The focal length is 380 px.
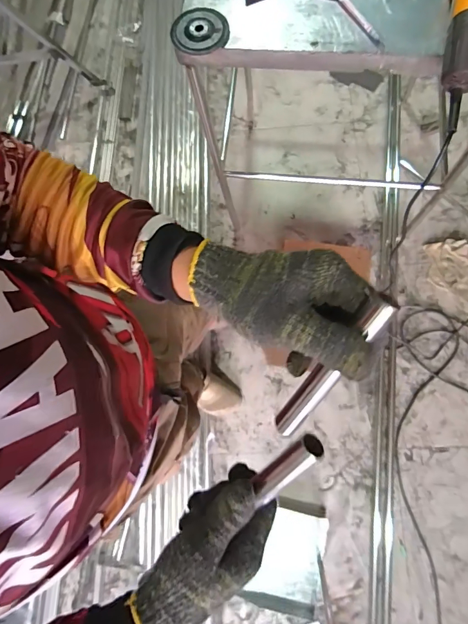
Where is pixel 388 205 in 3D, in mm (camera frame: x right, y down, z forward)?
(566, -391, 1301)

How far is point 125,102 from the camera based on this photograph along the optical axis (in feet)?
4.81

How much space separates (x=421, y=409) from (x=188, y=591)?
1.10 metres

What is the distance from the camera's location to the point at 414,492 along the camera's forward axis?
1.21 metres

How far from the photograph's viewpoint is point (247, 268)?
271 mm

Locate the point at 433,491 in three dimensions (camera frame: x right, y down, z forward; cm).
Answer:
(60.6, 52.7, 119.7)

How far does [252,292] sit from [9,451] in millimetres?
173

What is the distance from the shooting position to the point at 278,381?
4.257 feet

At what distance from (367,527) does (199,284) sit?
122.1 centimetres

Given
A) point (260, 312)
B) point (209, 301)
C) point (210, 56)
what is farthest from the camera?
point (210, 56)

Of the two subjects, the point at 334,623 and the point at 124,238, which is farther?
the point at 334,623

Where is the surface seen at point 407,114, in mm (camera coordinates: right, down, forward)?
(672, -766, 1323)

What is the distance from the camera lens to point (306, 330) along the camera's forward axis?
9.71 inches

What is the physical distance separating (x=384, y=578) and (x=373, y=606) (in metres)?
0.07

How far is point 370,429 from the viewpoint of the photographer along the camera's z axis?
1246 millimetres

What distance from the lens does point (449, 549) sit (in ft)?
3.82

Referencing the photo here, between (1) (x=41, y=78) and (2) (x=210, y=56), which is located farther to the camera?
(1) (x=41, y=78)

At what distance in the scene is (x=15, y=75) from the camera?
4.249 feet

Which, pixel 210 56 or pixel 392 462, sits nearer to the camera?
pixel 210 56

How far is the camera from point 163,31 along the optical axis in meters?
1.47

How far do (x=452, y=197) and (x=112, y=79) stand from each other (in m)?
1.43

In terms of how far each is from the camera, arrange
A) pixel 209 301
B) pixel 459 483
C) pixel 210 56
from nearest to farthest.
pixel 209 301, pixel 210 56, pixel 459 483

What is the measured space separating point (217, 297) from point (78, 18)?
1902mm
